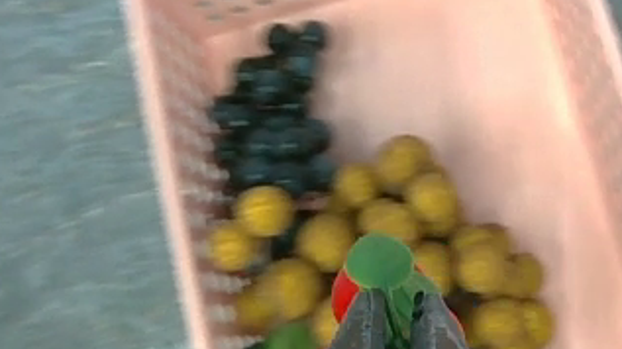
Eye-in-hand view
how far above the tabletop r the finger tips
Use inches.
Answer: 10.0
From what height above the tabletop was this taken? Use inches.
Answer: 15.9
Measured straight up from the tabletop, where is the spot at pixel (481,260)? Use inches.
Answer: 3.0
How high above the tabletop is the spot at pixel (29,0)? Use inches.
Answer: 0.0
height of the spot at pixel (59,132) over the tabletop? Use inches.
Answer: 0.0
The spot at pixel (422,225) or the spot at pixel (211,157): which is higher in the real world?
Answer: spot at pixel (422,225)
